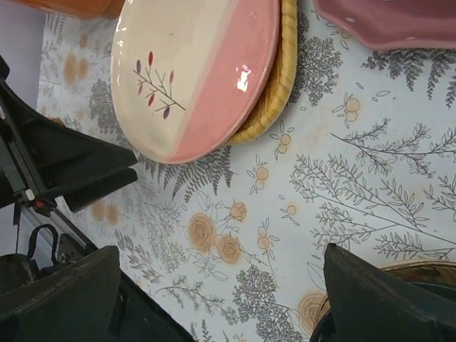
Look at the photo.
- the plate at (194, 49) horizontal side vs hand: left
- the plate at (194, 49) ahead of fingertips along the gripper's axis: 9.3 in
